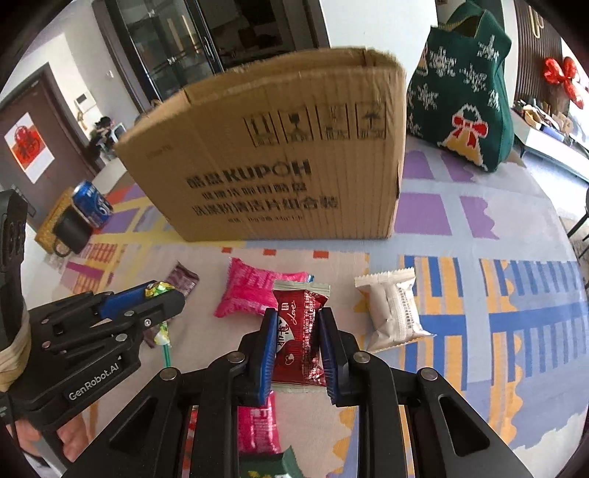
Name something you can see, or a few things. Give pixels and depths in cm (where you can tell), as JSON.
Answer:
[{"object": "patterned multicolour tablecloth", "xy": [515, 276]}, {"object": "pale silver-white pillow packet", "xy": [392, 309], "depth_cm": 13.9}]

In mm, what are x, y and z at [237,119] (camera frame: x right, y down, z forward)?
(-35, -79, 113)

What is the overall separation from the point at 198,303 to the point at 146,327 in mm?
96

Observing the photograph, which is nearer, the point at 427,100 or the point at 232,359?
the point at 232,359

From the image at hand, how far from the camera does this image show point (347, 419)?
125 mm

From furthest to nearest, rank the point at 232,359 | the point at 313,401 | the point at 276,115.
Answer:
the point at 313,401 > the point at 276,115 > the point at 232,359

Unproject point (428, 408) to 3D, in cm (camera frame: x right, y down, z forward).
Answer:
(3.9, 4.6, 4.7)

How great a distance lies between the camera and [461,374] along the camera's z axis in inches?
4.71

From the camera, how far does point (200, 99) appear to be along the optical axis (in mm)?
221

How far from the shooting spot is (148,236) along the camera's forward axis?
288 mm

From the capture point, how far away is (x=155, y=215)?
1.031 ft

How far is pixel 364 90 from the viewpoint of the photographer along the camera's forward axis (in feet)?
0.29

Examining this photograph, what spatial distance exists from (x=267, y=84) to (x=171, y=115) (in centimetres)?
6.8

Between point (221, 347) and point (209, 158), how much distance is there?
5.97 inches

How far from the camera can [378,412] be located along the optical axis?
4.8cm

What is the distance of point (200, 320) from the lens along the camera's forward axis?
19.4cm

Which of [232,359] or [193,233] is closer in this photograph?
[232,359]

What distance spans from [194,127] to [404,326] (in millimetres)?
187
